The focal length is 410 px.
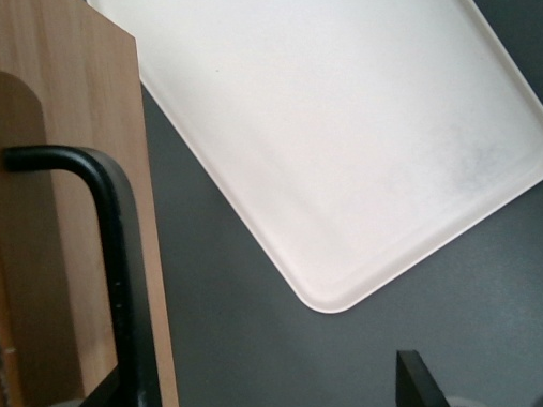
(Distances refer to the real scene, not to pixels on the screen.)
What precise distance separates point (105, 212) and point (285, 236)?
0.275 m

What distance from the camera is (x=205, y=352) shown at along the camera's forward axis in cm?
40.9

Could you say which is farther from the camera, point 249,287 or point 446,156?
point 249,287

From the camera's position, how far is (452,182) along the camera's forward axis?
1.182ft

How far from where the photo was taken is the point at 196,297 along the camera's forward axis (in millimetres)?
404

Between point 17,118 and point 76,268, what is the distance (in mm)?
55

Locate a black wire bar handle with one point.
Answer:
(120, 280)

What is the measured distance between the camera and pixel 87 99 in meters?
0.179

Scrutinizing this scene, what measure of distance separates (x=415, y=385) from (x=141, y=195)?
6.37 inches

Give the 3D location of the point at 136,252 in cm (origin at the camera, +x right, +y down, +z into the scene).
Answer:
(-3.9, 1.4, 12.1)

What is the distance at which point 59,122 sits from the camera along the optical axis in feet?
0.516

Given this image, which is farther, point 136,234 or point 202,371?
point 202,371

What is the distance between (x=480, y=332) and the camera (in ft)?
1.218

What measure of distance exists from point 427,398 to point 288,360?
314mm

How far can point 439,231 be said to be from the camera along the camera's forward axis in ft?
1.201

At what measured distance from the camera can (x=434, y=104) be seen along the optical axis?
356 mm

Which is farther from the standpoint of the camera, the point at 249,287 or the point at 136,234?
the point at 249,287

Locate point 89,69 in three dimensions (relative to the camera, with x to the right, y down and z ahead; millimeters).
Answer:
(-79, -58, 185)
